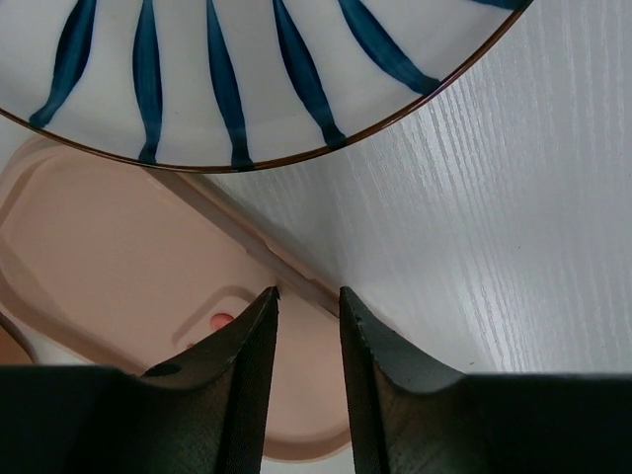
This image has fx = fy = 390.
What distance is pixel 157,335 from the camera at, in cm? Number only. 17.0
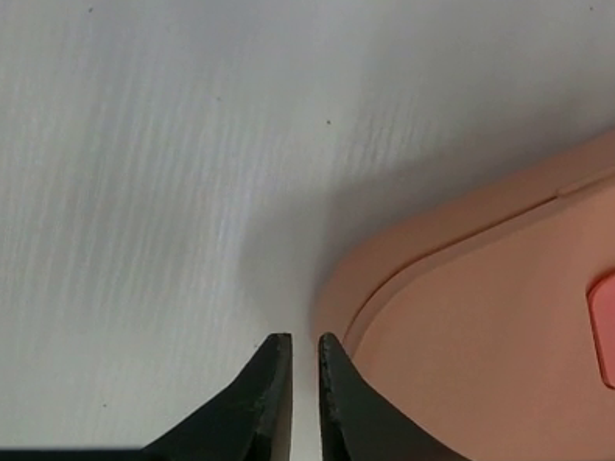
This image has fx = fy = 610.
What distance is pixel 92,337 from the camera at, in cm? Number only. 19.7
